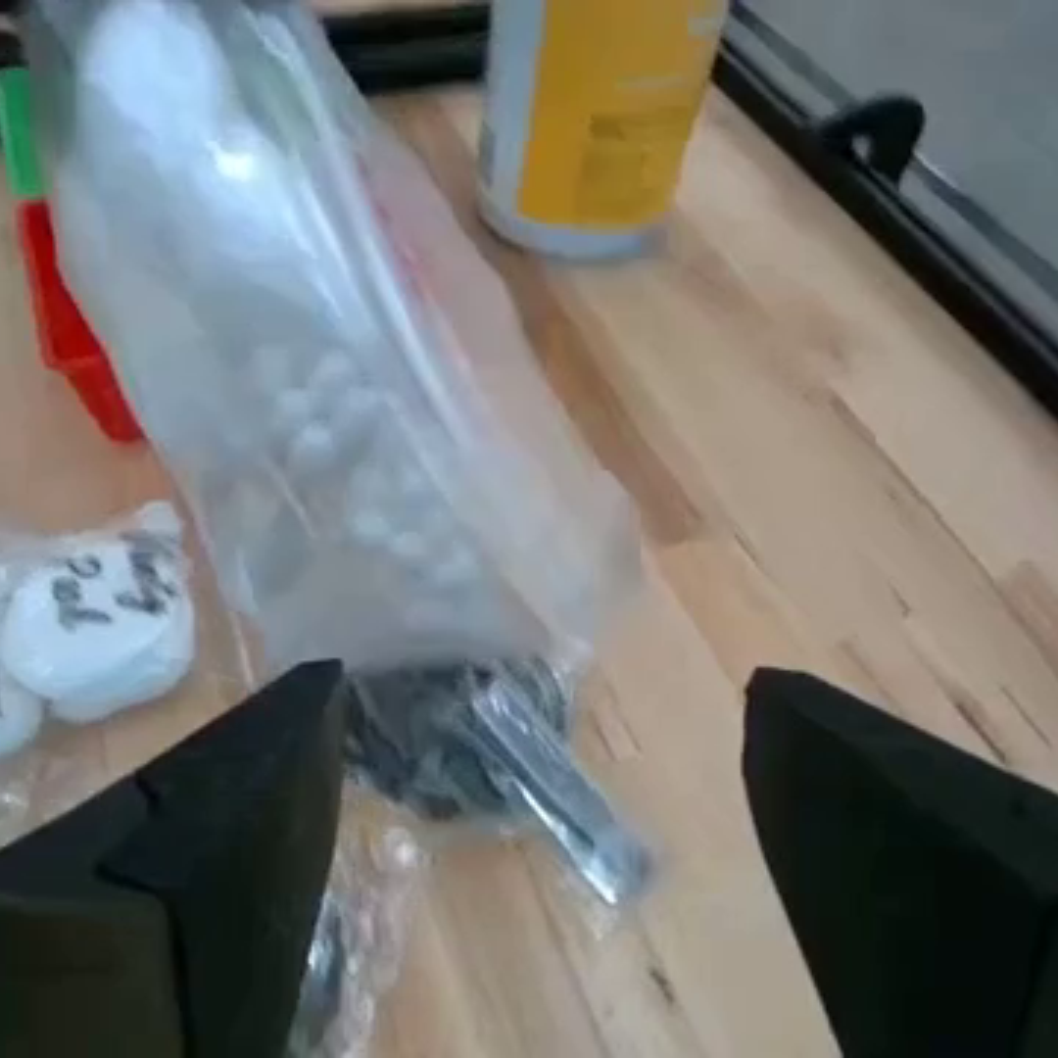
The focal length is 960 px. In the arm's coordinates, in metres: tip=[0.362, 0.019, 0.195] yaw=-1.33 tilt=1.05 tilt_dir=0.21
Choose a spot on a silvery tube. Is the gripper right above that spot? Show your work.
Silvery tube: pixel (556, 809)
Where the gripper would land: below the picture
Error right in the picture ≈ 0.034 m
Error up in the picture ≈ 0.075 m
Picture right, in the arm's axes = (cos(yaw), sin(yaw)) = (cos(-1.33), sin(-1.33)) = (0.238, -0.971)
Picture up, in the arm's axes = (-sin(yaw), cos(yaw)) = (0.971, 0.238)
Move = error right × picture right + error up × picture up = 0.034 × (0.238, -0.971) + 0.075 × (0.971, 0.238) = (0.081, -0.015) m
Target = tip + move = (0.362, 0.019) + (0.081, -0.015) = (0.443, 0.004) m
Distance to move = √(0.081² + (-0.015)²) = 0.082 m
Lined up (within 0.02 m)? 0.082 ≥ 0.02, so no
